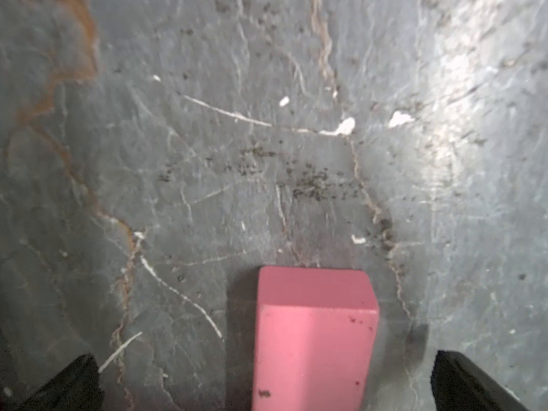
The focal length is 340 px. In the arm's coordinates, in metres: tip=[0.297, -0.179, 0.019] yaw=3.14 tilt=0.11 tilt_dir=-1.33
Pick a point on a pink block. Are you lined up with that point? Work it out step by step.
Pink block: at (310, 371)
Spot straight below the gripper: (270, 379)
Gap right in the image: about 0.011 m
Gap up in the image: about 0.009 m
Image right, in the arm's axes = (cos(yaw), sin(yaw)) = (cos(3.14), sin(3.14)) = (-1.000, 0.002)
Image up, in the arm's axes = (-sin(yaw), cos(yaw)) = (-0.002, -1.000)
Move = gap right * image right + gap up * image up = 0.011 * (-1.000, 0.002) + 0.009 * (-0.002, -1.000) = (-0.011, -0.009) m
Goal = tip + move = (0.297, -0.179) + (-0.011, -0.009) = (0.286, -0.188) m
Distance to move = sqrt((-0.011)^2 + (-0.009)^2) = 0.014 m
Lined up (within 0.02 m)? 0.014 < 0.02, so yes
